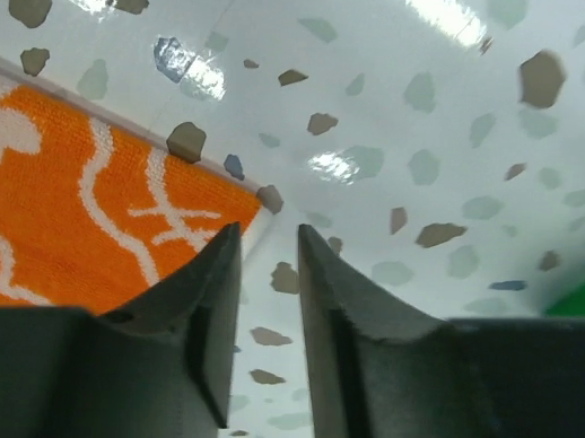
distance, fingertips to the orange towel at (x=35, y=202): 9.7 cm
